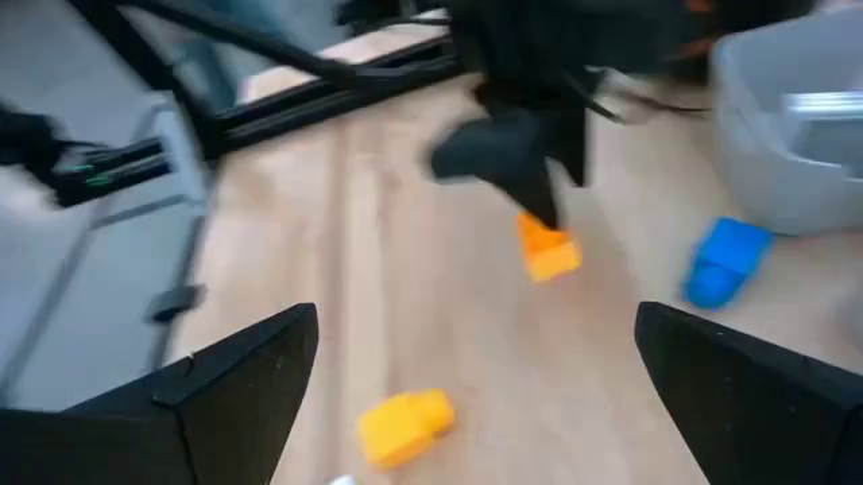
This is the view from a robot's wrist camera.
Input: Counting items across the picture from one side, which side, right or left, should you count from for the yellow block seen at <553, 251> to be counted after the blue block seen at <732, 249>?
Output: right
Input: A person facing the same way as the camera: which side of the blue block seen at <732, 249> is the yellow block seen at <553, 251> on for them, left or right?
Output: left
